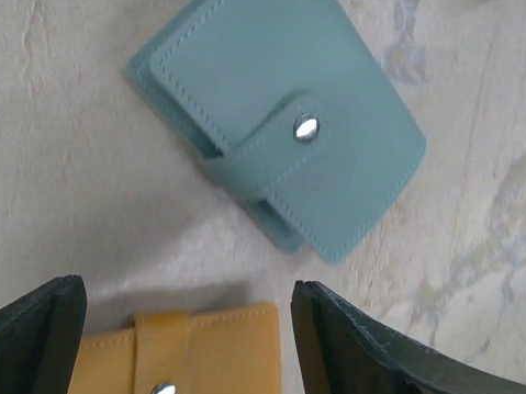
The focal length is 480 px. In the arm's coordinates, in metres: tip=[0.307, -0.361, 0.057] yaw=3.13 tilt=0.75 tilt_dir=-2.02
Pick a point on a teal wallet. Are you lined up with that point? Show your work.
Teal wallet: pixel (258, 76)
Spot straight below the gripper: (152, 255)
Offset right in the picture ≈ 0.028 m
Offset up in the picture ≈ 0.066 m
Picture right, in the arm's axes = (cos(yaw), sin(yaw)) = (cos(3.13), sin(3.13)) = (-1.000, 0.012)
Picture up, in the arm's axes = (-sin(yaw), cos(yaw)) = (-0.012, -1.000)
Move = offset right * picture right + offset up * picture up = 0.028 * (-1.000, 0.012) + 0.066 * (-0.012, -1.000) = (-0.029, -0.066) m
Target = tip + move = (0.307, -0.361) + (-0.029, -0.066) = (0.278, -0.427) m
Distance to move = sqrt((-0.029)^2 + (-0.066)^2) = 0.072 m
Lined up (within 0.02 m)? 0.072 >= 0.02, so no
